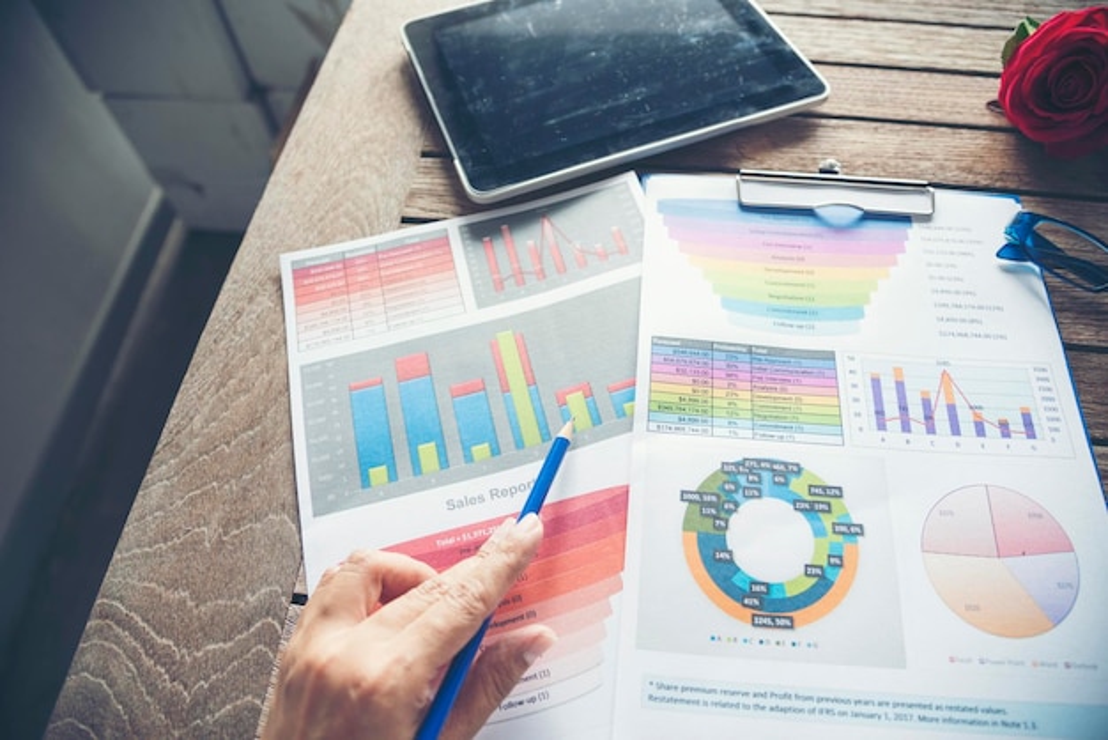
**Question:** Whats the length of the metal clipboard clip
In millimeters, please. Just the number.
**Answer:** 118

